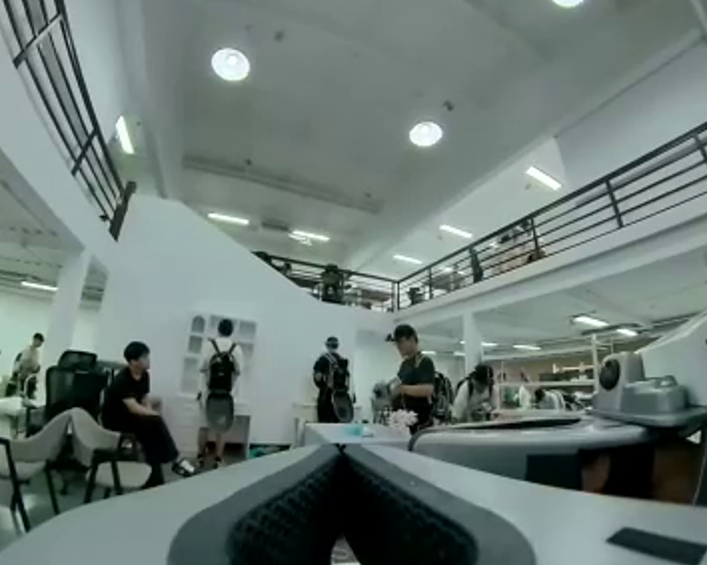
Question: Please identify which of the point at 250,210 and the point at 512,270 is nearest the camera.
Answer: The point at 512,270.

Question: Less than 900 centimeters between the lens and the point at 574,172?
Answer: Yep.

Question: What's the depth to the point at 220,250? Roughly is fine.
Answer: 467 centimeters.

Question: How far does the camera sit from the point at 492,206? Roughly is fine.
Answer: 761 centimeters.

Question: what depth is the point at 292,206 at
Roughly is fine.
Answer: 885 centimeters.

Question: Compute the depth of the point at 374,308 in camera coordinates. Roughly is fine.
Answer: 803 centimeters.

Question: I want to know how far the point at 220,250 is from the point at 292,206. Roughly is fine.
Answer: 455 centimeters.

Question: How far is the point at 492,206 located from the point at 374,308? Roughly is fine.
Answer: 418 centimeters.

